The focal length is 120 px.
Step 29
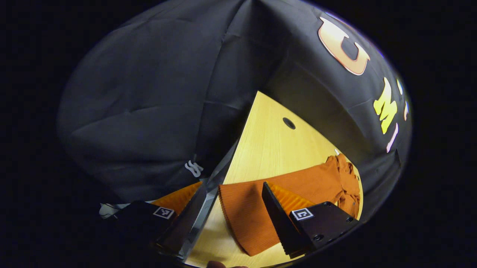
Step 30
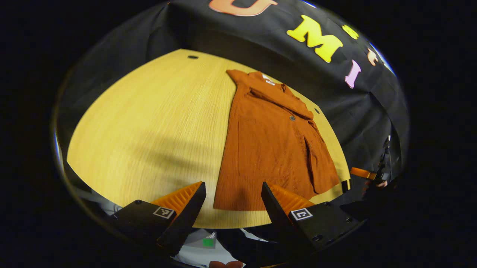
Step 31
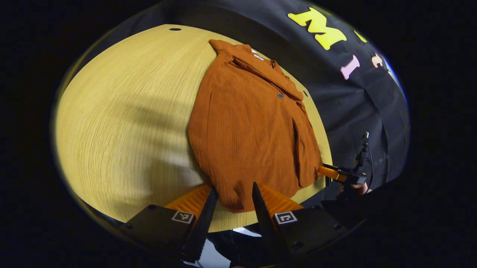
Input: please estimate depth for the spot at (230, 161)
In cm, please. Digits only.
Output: 16.3
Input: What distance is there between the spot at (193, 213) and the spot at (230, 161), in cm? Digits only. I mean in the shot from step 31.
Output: 10.4
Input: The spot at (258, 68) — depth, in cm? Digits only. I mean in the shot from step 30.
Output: 57.8
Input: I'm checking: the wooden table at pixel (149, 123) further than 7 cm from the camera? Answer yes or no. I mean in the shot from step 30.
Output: yes
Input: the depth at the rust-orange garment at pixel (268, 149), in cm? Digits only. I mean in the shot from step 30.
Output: 24.4
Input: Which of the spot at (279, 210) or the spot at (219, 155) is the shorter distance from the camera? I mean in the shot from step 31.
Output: spot at (279, 210)
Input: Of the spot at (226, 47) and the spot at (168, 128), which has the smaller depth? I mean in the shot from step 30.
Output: spot at (168, 128)
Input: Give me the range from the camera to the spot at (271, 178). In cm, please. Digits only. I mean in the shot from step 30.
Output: 20.3
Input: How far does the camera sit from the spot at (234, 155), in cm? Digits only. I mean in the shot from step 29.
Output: 16.9
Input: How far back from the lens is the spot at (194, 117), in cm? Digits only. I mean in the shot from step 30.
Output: 22.1
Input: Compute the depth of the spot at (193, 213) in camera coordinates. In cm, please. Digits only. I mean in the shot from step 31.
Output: 6.5
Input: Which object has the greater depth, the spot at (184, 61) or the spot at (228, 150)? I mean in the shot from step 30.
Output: spot at (184, 61)
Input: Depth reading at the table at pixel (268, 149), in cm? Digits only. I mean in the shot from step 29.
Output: 21.3
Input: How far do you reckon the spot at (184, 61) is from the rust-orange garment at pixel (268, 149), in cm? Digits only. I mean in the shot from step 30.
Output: 47.0
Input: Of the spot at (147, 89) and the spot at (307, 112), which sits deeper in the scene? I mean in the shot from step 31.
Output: spot at (307, 112)
